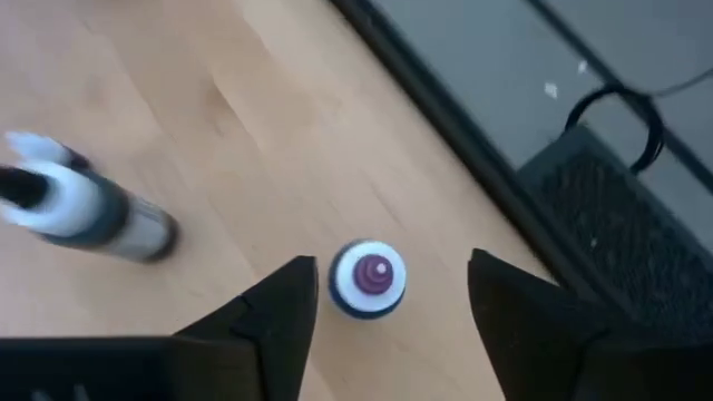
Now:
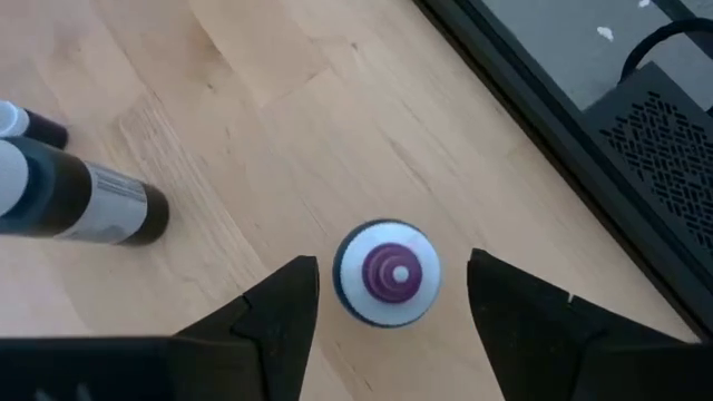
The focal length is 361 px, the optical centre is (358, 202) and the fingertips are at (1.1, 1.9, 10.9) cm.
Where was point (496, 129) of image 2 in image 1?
[450, 178]
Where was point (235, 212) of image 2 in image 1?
[236, 235]
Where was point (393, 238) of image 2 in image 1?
[374, 251]
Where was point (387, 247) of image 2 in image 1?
[370, 257]
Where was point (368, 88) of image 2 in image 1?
[353, 141]
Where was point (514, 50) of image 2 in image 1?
[468, 121]
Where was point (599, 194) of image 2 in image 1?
[529, 227]
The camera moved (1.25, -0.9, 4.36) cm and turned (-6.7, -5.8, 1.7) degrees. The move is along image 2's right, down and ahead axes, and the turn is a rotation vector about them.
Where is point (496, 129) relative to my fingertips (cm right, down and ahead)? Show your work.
Same point in image 1: (450, 178)
Lens distortion: small
Without the rotation = (450, 178) rotated by (6.7, 5.8, -1.7) degrees = (490, 130)
Disparity in x = 490 − 496 = -6 px, too small to triangulate
Depth ≈ 19.8 cm
Right of the camera = (x − centre x) × depth / focal length = (496 − 358) × 19.8 / 361 = 7.6 cm
Down from the camera = (y − centre y) × depth / focal length = (129 − 202) × 19.8 / 361 = -4.0 cm
Offset = (right, down, depth) − fingertips = (7.6, -4.0, 19.8) − (1.1, 1.9, 10.9) = (6.5, -5.9, 8.9) cm
Between the fingers? no
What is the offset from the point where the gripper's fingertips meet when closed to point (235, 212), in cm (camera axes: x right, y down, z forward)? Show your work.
Same point in image 1: (236, 235)
Lens distortion: small
Without the rotation = (236, 235) rotated by (6.7, 5.8, -1.7) degrees = (276, 195)
Disparity in x = 276 − 235 = 41 px
Pixels from centre = 276 − 358 = -82 px
Depth = (focal length × move right − pixels from centre × move ahead) / disparity = (361 × 1.25 − (-82) × 4.36) / 41 = (451.25 − (-357.52)) / 41 = 808.77 / 41 = 19.7 cm
Right of the camera = (x − centre x) × depth / focal length = (235 − 358) × 19.7 / 361 = -6.7 cm
Down from the camera = (y − centre y) × depth / focal length = (212 − 202) × 19.7 / 361 = 0.5 cm
Offset = (right, down, depth) − fingertips = (-6.7, 0.5, 19.7) − (1.1, 1.9, 10.9) = (-7.8, -1.4, 8.8) cm
Between the fingers? no
